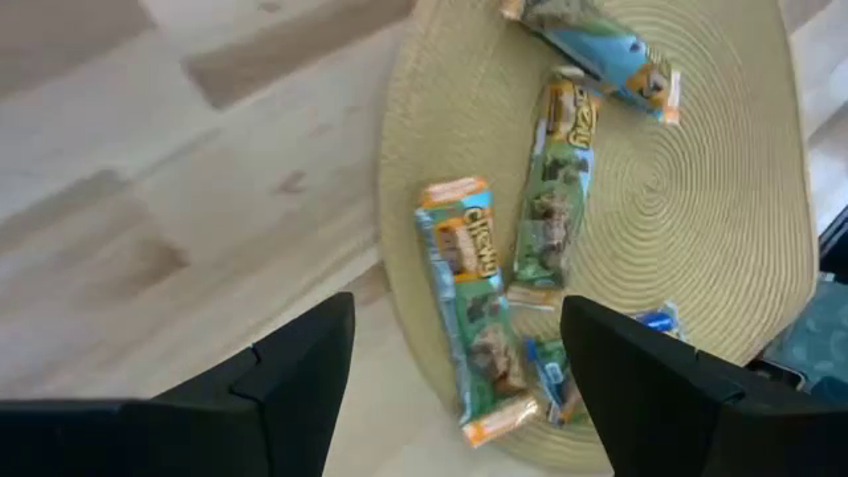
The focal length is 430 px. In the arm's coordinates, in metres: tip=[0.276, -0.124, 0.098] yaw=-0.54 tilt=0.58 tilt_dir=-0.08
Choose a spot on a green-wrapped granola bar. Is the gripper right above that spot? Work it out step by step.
Green-wrapped granola bar: pixel (472, 313)
Where the gripper would land: (332, 262)
Offset right in the picture ≈ 0.064 m
Offset up in the picture ≈ -0.029 m
Picture right, in the arm's axes = (cos(yaw), sin(yaw)) = (cos(-0.54), sin(-0.54)) = (0.858, -0.514)
Picture up, in the arm's axes = (-sin(yaw), cos(yaw)) = (0.514, 0.858)
Move = offset right * picture right + offset up * picture up = 0.064 * (0.858, -0.514) + (-0.029) * (0.514, 0.858) = (0.040, -0.058) m
Target = tip + move = (0.276, -0.124) + (0.040, -0.058) = (0.316, -0.182) m
Distance to move = sqrt(0.040^2 + (-0.058)^2) = 0.070 m
Lined up (within 0.02 m)? 0.070 >= 0.02, so no
